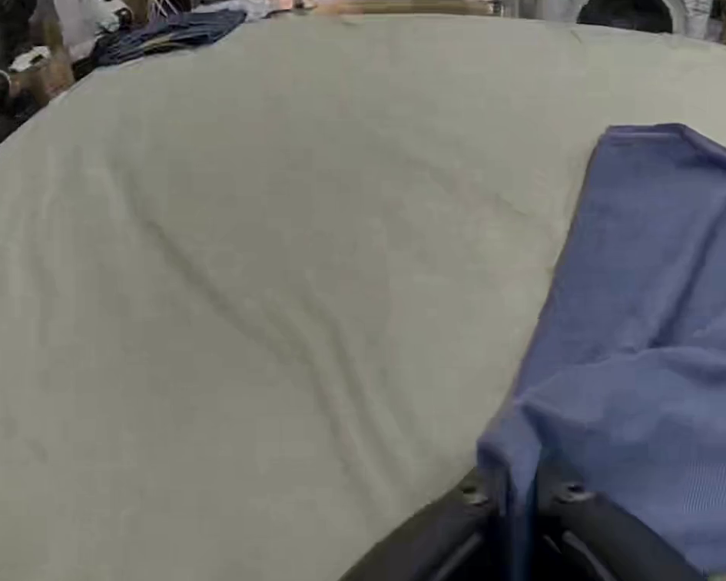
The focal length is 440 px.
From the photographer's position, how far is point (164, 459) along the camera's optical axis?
19.9 cm

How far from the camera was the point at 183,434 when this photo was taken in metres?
0.207

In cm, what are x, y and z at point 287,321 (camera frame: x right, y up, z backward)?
(-4.2, -1.7, -24.6)

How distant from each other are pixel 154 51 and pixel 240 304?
764 millimetres

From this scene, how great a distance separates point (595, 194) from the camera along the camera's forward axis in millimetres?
276

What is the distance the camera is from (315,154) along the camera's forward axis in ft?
1.214

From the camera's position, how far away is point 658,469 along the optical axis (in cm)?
12.9

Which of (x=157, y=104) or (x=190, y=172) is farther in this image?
(x=157, y=104)

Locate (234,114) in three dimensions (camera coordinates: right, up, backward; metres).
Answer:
(-0.152, 0.187, -0.459)

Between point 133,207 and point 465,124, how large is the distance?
0.308m

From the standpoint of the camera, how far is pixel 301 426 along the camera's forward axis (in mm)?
202

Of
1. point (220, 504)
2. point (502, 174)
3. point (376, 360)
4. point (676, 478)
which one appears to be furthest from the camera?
point (502, 174)

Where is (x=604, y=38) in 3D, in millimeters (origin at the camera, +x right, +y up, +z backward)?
(431, 497, -659)

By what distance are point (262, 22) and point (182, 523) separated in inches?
38.26

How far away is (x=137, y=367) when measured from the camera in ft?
0.781

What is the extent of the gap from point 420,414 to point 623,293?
0.416 ft

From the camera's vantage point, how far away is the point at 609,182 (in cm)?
28.4

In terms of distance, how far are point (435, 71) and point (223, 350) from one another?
440mm

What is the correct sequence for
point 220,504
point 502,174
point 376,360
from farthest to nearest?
point 502,174 > point 376,360 > point 220,504

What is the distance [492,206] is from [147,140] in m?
0.383

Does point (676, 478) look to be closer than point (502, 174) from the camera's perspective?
Yes

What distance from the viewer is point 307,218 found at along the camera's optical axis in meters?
0.307

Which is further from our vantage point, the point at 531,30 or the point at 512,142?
the point at 531,30
